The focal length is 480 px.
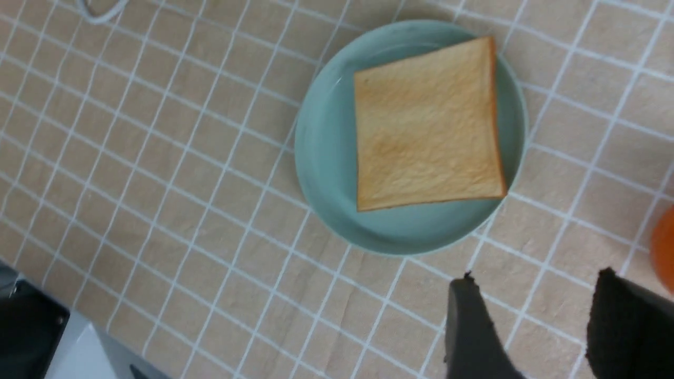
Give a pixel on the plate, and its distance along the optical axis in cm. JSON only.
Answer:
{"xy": [326, 173], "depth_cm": 41.5}

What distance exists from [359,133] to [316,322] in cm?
16.5

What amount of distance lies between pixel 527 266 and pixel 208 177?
0.971ft

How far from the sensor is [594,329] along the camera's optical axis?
0.11 m

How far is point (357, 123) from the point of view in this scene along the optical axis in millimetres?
380

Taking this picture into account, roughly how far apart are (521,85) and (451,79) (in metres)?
0.07

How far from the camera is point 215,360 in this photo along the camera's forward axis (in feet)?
1.43

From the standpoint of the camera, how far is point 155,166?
0.48 meters

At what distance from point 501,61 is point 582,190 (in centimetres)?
11.4

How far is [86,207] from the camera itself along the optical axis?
503 millimetres

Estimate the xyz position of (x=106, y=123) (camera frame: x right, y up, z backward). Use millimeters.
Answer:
(-253, 78, -506)

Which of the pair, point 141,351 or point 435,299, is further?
point 141,351

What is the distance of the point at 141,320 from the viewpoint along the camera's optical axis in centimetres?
46.7

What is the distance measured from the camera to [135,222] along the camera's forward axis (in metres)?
0.48

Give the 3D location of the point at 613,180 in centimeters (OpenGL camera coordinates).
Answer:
(19.4, 1.3, -35.0)

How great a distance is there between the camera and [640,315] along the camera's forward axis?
0.297 ft

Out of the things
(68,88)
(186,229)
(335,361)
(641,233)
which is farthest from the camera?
(68,88)

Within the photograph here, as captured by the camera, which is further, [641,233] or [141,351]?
[141,351]
